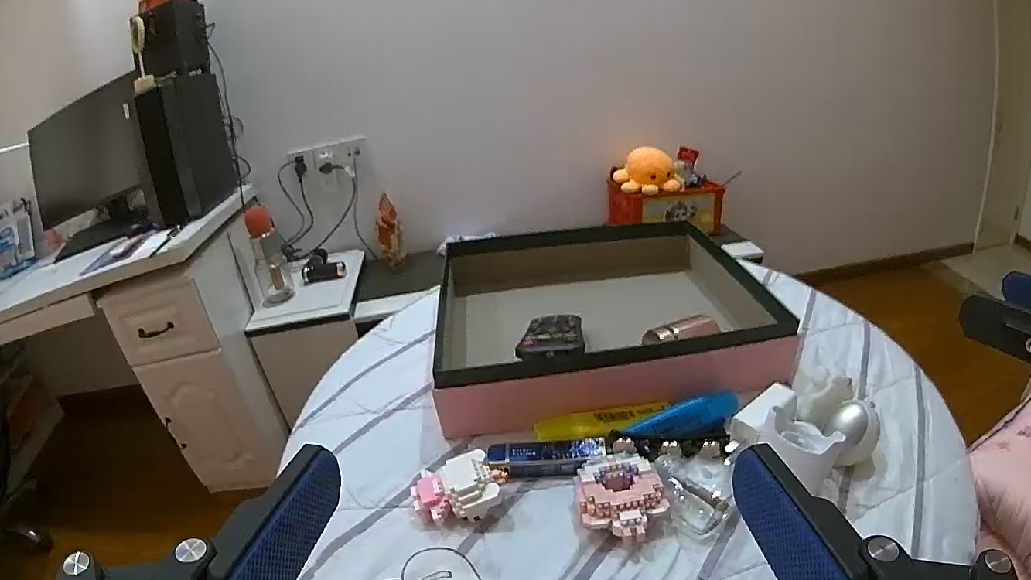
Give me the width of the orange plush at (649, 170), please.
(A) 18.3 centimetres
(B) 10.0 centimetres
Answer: A
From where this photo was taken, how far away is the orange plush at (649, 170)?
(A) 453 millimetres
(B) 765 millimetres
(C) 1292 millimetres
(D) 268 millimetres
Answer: C
